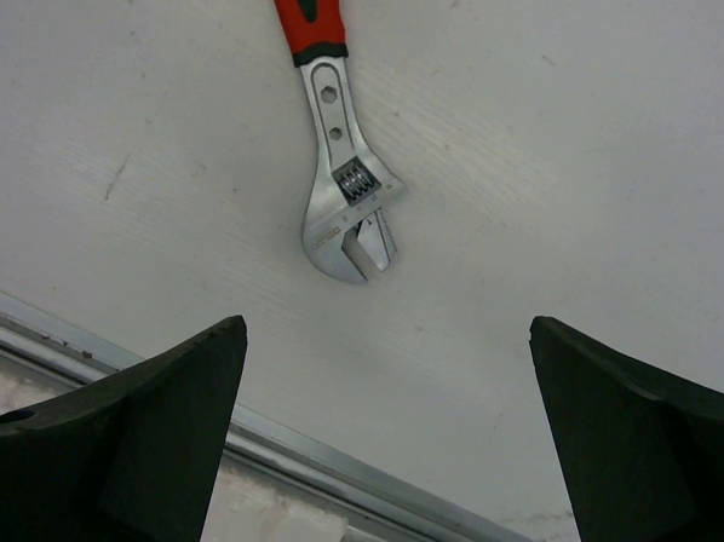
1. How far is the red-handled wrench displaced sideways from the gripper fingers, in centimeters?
1.8 centimetres to the left
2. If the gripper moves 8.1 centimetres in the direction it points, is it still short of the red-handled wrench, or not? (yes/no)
yes
